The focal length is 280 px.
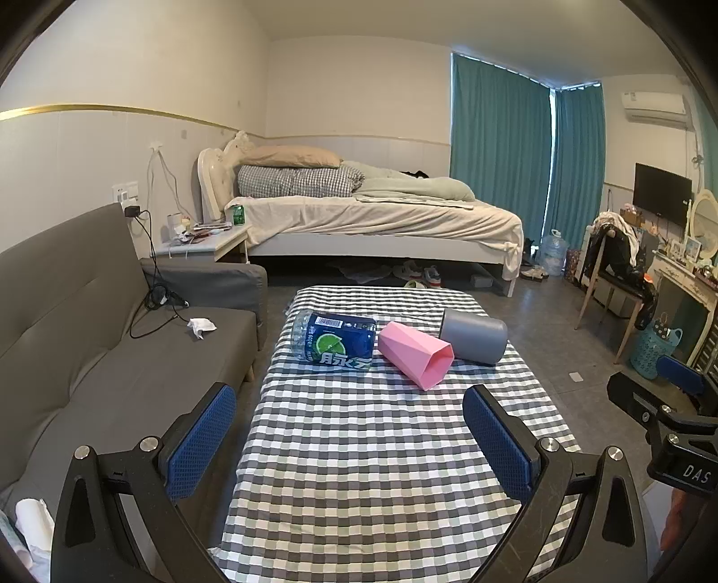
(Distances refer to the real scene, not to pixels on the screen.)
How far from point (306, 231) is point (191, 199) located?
76.7cm

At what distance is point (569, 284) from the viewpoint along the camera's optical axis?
2.191 metres

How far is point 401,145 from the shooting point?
8.778 feet

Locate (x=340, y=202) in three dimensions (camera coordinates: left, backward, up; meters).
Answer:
(0.057, -1.593, 0.636)

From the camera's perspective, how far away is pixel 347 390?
33.8cm

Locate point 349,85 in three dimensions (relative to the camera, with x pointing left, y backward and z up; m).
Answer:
(0.005, -2.344, 2.455)

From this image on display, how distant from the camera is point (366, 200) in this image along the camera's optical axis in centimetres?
159.7

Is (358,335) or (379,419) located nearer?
(379,419)

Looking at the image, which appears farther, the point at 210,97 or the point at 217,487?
the point at 210,97

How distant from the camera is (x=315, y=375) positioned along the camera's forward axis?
14.10 inches

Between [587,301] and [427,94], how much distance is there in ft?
8.910

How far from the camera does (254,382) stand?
3.004 feet

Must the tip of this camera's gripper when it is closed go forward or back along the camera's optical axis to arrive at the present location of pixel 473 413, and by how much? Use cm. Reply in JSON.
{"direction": "back", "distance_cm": 3.2}

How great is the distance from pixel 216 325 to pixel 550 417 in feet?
2.947

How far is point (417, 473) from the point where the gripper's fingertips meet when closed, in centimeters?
18.0

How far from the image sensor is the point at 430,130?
2595 millimetres

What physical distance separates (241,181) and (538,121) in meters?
3.687

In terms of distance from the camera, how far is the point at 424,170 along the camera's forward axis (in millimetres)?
2806

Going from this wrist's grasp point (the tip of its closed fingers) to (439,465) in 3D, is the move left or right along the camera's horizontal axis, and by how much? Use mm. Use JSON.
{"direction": "right", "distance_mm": 92}

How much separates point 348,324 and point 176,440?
299 mm

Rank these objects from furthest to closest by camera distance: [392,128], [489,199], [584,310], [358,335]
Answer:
[489,199], [392,128], [584,310], [358,335]

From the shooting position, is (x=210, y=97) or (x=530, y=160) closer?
(x=210, y=97)

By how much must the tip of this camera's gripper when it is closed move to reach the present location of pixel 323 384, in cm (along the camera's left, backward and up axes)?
(3.3, -21.3, -6.4)

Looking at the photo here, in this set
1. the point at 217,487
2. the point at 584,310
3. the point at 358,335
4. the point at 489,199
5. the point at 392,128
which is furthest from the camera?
the point at 489,199

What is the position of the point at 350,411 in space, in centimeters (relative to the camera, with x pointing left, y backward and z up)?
(-0.1, -30.9, -12.4)

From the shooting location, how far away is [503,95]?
2.283m
